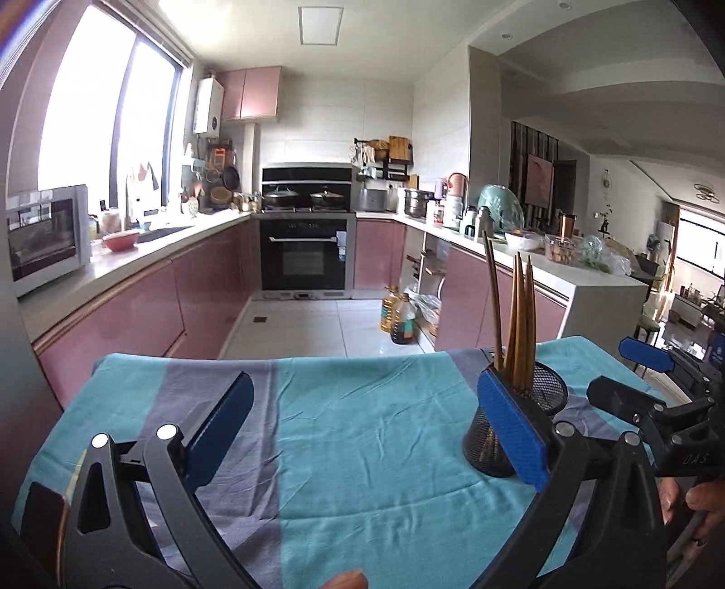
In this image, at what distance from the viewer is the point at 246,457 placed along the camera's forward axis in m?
0.211

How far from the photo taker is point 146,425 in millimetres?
208

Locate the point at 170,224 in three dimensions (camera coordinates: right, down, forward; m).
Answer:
(-1.271, -0.454, 1.473)

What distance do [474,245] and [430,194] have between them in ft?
3.326

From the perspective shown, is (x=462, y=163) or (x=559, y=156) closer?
(x=462, y=163)

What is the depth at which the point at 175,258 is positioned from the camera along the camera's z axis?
86.0 cm

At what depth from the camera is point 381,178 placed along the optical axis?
2.592 meters

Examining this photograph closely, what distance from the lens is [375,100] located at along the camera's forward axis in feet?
7.606

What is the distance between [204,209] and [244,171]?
0.566m

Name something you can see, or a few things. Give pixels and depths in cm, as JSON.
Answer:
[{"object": "oven", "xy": [307, 254], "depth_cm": 225.3}, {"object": "table", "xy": [363, 476], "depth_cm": 20.8}, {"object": "cup", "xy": [484, 450], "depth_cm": 22.2}]

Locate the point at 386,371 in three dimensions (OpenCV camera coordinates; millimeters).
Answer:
(29, 101, 354)

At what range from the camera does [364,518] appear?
166mm

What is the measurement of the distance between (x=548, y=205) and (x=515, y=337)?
3.638m

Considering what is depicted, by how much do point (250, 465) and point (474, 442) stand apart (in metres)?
0.217

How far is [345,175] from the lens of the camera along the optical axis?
2.449m

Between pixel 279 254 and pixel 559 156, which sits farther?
pixel 559 156

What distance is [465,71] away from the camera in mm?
1385

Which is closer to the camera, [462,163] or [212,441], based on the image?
[212,441]
